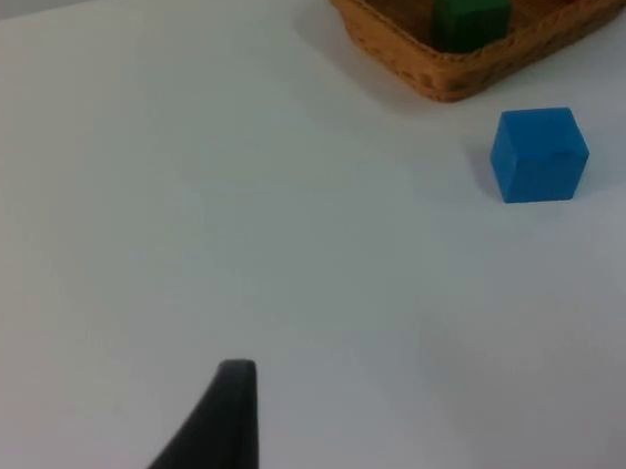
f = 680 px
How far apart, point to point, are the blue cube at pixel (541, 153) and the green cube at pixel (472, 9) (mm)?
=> 158mm.
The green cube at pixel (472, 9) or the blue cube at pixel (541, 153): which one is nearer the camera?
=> The blue cube.
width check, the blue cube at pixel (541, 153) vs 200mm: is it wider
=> No.
